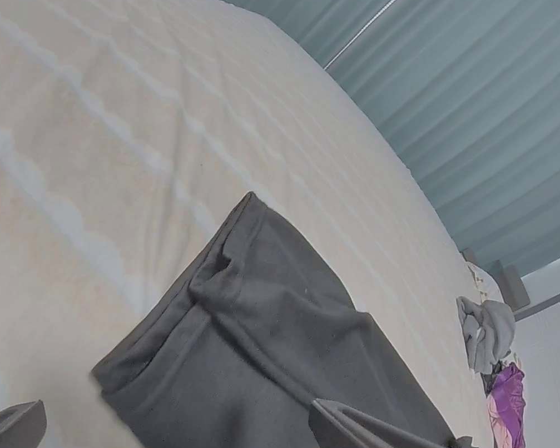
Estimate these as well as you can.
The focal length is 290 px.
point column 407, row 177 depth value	110.1 centimetres
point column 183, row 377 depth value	11.3 centimetres
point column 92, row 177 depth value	13.4 centimetres
